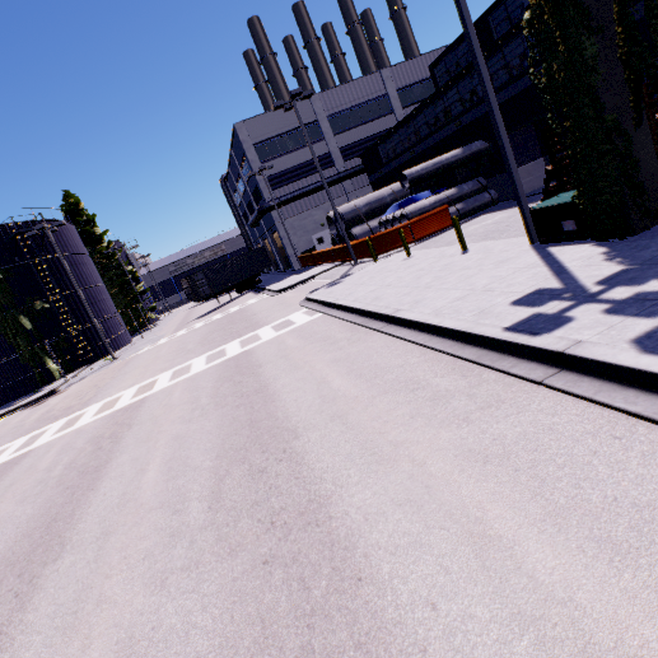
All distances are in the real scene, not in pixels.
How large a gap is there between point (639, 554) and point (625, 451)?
109 centimetres

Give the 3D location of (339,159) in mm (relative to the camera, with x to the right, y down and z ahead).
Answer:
(954, -17203, 40873)

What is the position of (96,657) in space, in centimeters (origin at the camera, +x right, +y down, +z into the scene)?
(-214, 300, 368)

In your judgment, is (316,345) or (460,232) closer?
(316,345)

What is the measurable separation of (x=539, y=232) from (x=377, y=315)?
4.53m

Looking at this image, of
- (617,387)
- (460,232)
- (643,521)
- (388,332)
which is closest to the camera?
(643,521)

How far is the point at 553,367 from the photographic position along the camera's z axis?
534 cm

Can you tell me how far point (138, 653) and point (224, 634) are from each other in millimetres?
869

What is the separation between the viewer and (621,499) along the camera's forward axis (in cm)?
332

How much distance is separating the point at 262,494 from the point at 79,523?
3.50m

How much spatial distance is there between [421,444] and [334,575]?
187 centimetres

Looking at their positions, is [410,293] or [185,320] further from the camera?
[185,320]

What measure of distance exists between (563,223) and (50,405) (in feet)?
76.6

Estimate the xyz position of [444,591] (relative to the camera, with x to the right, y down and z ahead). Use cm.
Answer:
(84, 191, 311)

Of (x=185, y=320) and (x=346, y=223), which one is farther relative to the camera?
(x=185, y=320)

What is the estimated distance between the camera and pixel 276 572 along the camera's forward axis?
387 cm

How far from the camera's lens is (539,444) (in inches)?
166

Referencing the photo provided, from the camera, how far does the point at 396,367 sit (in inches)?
294

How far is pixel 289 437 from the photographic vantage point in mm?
6430

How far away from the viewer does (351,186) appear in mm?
41581

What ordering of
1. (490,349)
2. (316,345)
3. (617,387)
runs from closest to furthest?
(617,387)
(490,349)
(316,345)

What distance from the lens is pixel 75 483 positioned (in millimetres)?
8130

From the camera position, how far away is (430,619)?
2.96 metres
